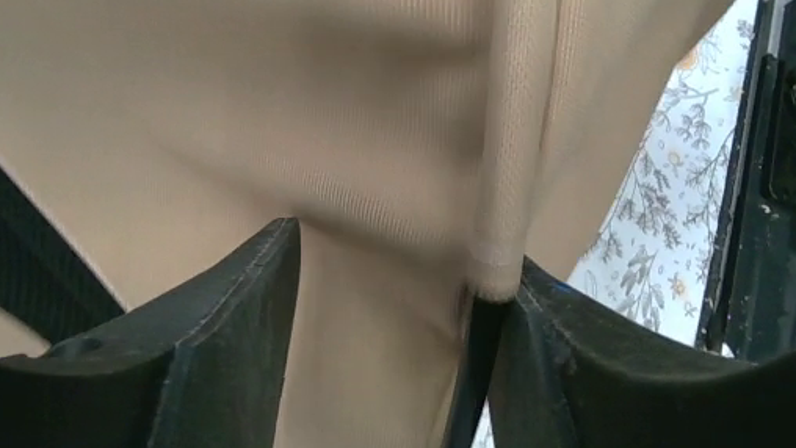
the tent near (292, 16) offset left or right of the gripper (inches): left: 0.7
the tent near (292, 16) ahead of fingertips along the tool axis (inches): 0.6
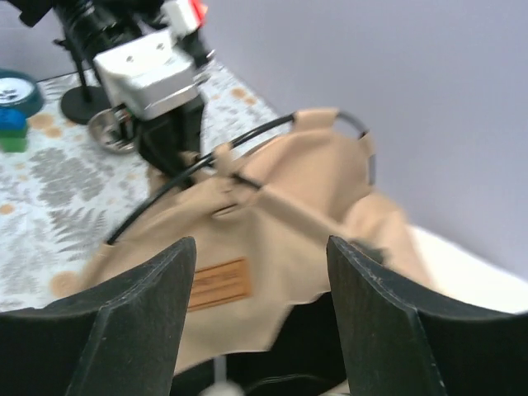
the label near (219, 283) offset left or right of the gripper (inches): left: 1.3
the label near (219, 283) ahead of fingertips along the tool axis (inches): 1.0
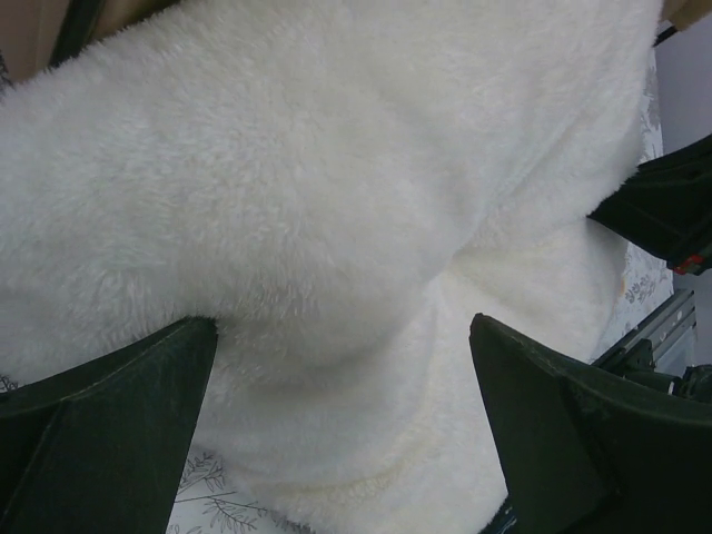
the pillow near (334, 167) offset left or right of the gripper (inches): left: 0.1
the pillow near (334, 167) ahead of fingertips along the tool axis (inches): 1.0
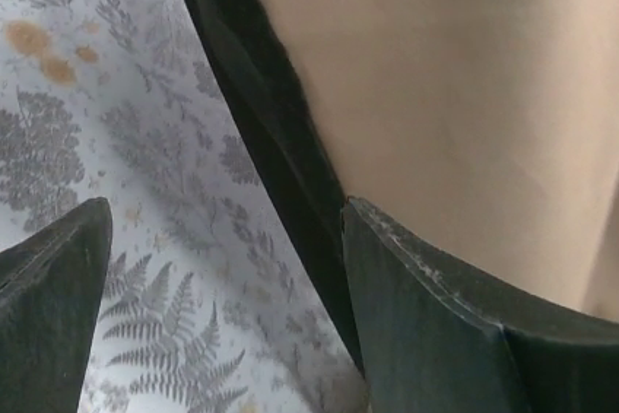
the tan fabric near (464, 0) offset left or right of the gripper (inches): right: 3.4
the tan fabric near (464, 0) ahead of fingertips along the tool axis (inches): 3.6
